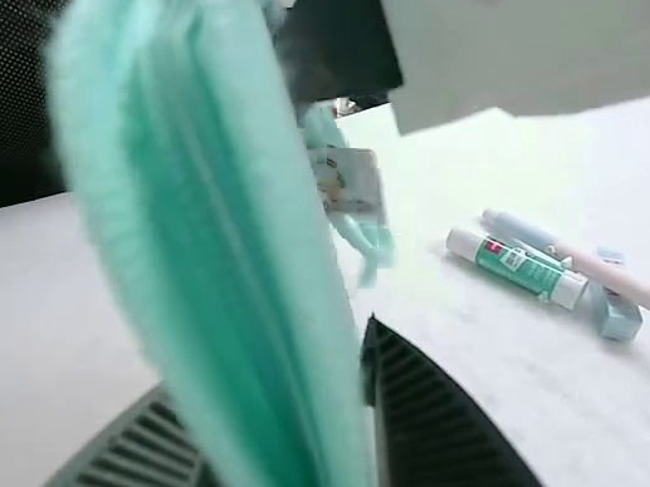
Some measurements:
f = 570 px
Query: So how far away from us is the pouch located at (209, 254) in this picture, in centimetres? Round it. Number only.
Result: 12
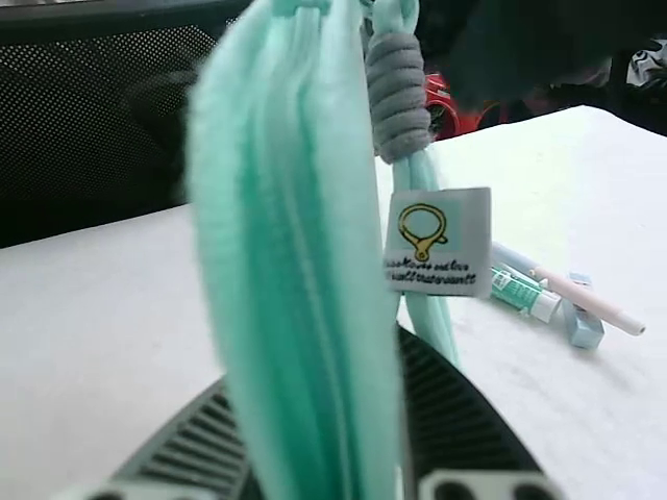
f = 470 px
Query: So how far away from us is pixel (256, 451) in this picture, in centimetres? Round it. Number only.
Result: 12
